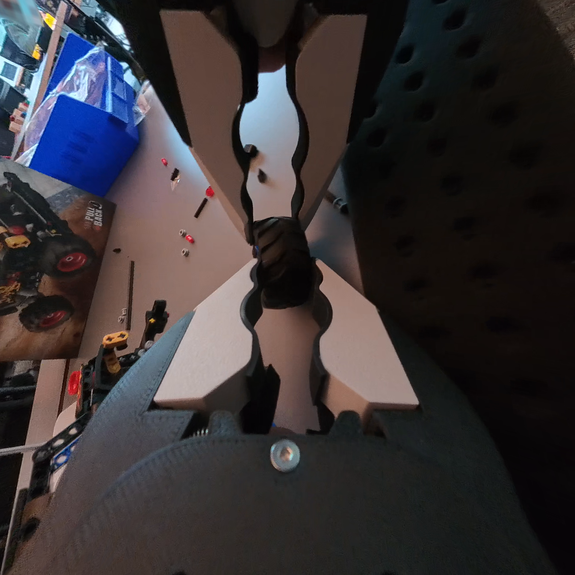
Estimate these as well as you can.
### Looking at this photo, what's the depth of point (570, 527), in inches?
It's roughly 2.8 in from the lens.

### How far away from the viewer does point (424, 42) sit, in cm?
The camera is 12.5 cm from point (424, 42).

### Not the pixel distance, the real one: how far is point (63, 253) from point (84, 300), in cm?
It's about 7.5 cm.

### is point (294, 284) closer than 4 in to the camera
No

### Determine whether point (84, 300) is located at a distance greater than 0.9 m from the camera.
No

